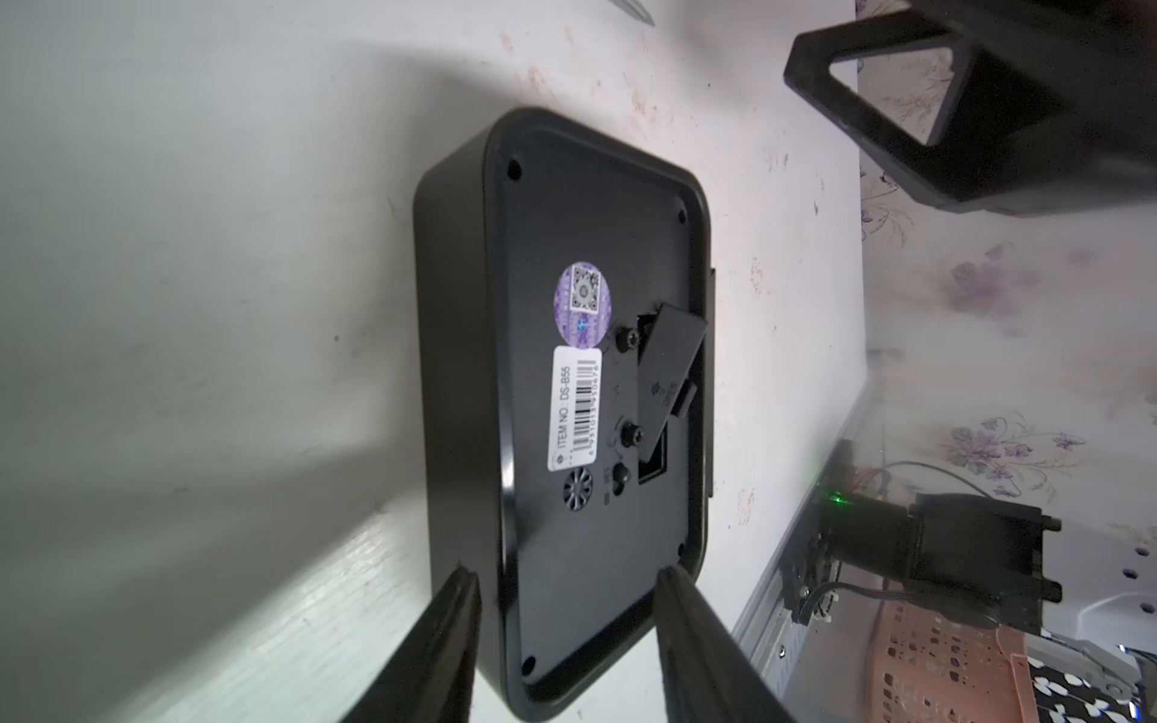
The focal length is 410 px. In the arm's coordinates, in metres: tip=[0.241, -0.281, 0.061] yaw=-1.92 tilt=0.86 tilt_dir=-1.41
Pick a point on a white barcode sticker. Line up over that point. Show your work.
White barcode sticker: pixel (576, 375)
Going straight down, the gripper lands at: (539, 564)
Gap right in the picture ≈ 0.014 m
Gap up in the picture ≈ 0.044 m
Picture right, in the arm's axes = (cos(yaw), sin(yaw)) = (cos(-1.92), sin(-1.92)) = (-0.342, -0.940)
Picture up, in the arm's axes = (-sin(yaw), cos(yaw)) = (0.940, -0.342)
Move = gap right · picture right + gap up · picture up = 0.014 · (-0.342, -0.940) + 0.044 · (0.940, -0.342) = (0.037, -0.028) m
New position = tip + move = (0.241, -0.281) + (0.037, -0.028) = (0.278, -0.309) m
Distance to move = √(0.037² + (-0.028)²) = 0.046 m
Lined up before the move (within 0.02 m)? 0.046 ≥ 0.02, so no
